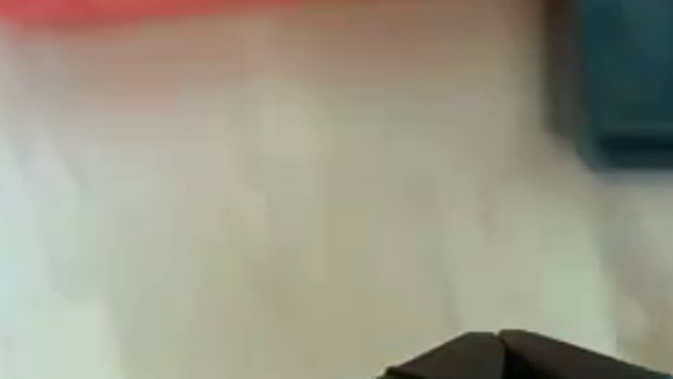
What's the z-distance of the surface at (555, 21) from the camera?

24.1 cm

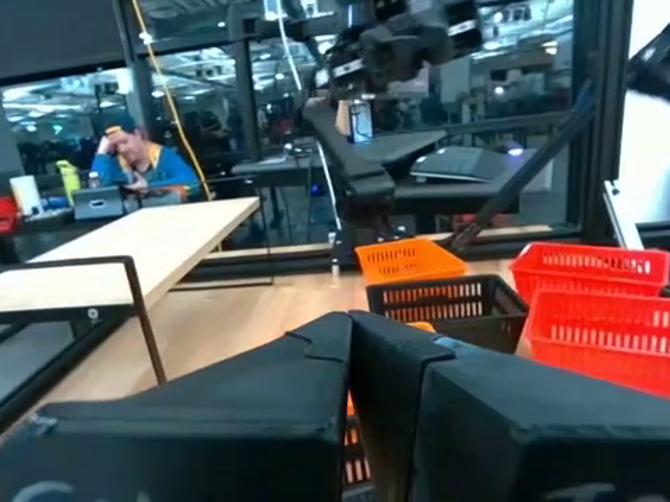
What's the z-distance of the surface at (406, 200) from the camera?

102.7 cm

